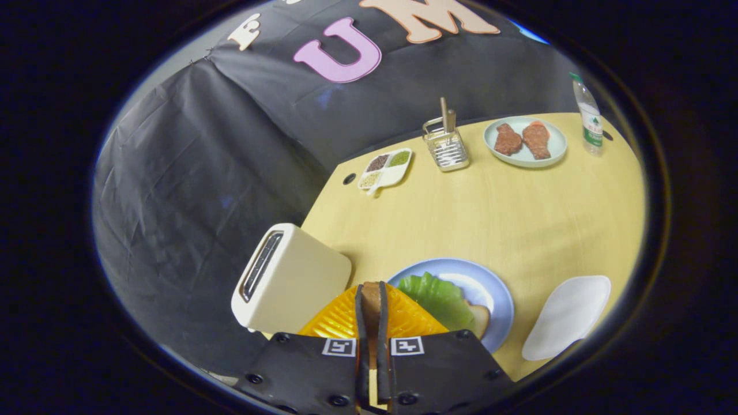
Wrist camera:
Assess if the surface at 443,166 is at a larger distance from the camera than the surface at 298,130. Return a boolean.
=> false
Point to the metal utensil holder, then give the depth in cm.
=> 447,146, 34.6 cm
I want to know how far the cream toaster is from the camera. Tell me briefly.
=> Looks like 25.2 cm.
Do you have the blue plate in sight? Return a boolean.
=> true
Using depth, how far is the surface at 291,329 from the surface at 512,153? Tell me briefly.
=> Roughly 56.9 cm in a straight line.
